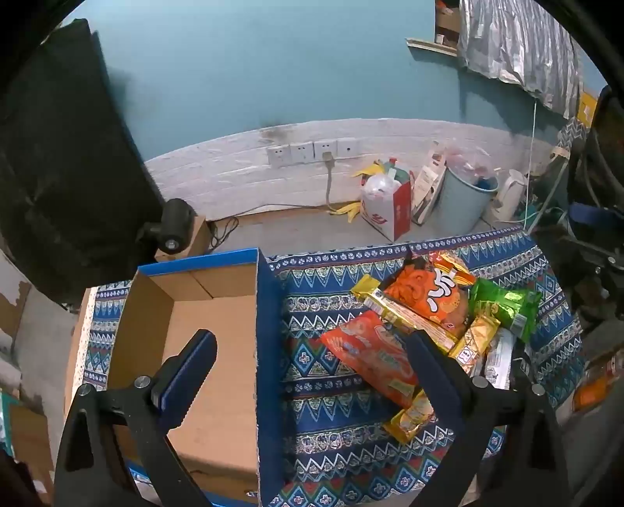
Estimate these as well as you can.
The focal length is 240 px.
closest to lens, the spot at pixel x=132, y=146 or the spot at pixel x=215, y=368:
the spot at pixel x=215, y=368
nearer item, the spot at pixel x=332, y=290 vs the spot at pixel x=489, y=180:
the spot at pixel x=332, y=290
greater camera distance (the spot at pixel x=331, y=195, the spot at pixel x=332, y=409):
the spot at pixel x=331, y=195
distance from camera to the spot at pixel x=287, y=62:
54.1 cm
